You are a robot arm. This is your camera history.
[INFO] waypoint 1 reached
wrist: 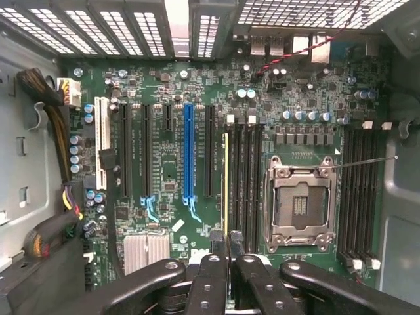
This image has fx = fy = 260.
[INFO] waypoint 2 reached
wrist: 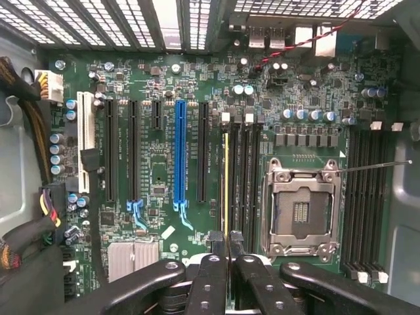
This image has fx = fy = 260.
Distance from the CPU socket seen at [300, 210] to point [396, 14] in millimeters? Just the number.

173

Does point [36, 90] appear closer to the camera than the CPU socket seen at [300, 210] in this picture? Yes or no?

Yes.

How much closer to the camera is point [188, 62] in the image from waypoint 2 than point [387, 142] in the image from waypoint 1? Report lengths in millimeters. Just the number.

41

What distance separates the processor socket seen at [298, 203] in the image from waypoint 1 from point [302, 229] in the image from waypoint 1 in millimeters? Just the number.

28

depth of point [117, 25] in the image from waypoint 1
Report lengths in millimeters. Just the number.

172

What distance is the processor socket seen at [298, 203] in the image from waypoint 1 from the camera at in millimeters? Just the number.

268

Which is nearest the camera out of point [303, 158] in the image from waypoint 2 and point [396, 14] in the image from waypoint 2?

point [396, 14] in the image from waypoint 2

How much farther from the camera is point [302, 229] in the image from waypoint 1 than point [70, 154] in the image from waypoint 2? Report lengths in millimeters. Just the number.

38

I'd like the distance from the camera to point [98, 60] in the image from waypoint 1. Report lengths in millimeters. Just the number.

245

